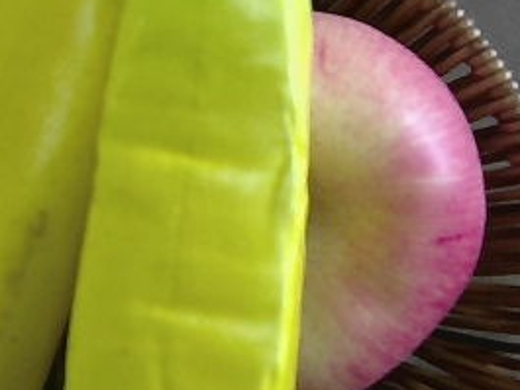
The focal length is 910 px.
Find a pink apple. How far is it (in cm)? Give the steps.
Location: (397, 226)
Endpoints: (388, 371), (403, 46)
Span in pixels = sqrt((403 - 388)**2 + (371 - 46)**2) = 325 px
Actual span ~ 6.5 cm
Depth = focal length * actual span / span in pixels = 910 * 6.5 / 325 = 18.2 cm
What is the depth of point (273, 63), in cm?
13.4
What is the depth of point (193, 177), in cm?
12.9
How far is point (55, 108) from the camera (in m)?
0.151
